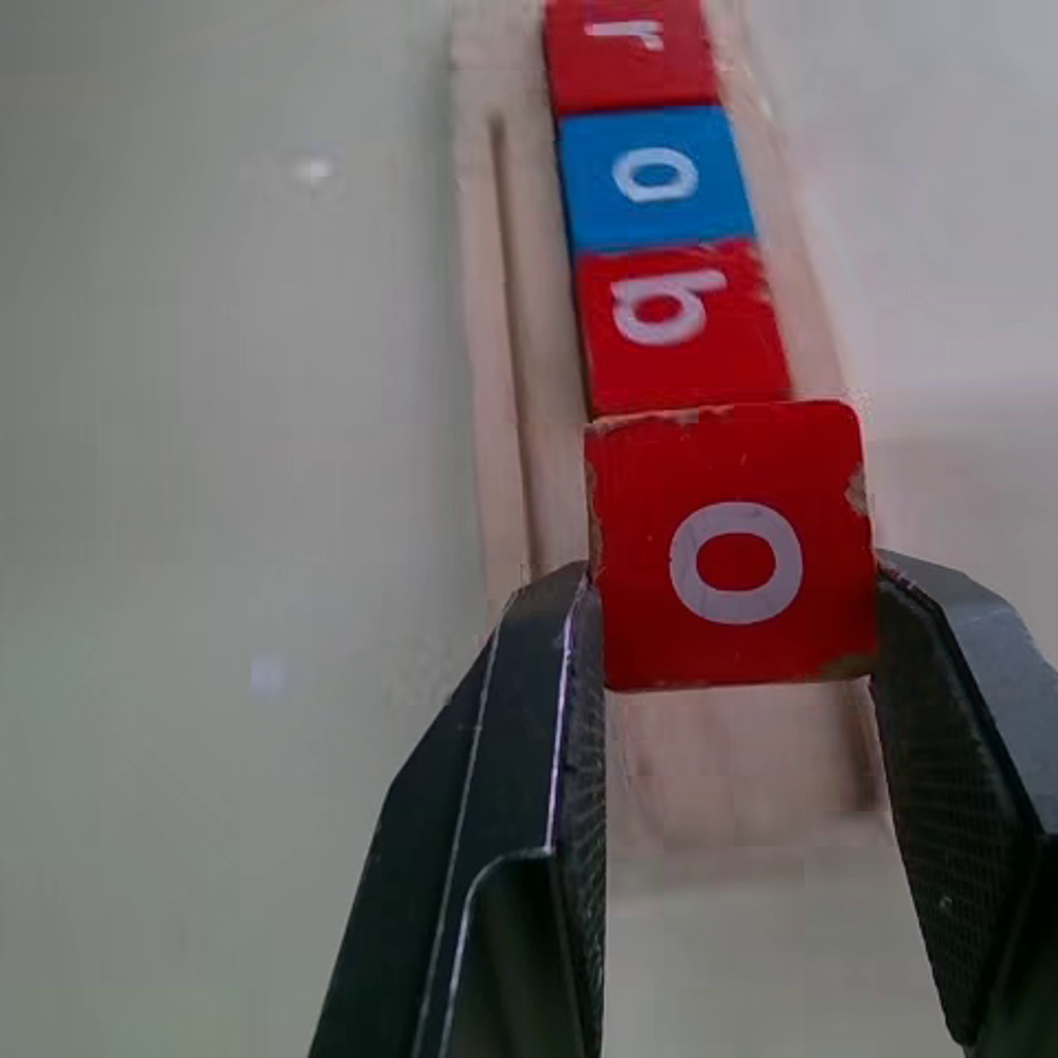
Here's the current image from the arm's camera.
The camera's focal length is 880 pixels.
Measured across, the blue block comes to 3.2 centimeters.
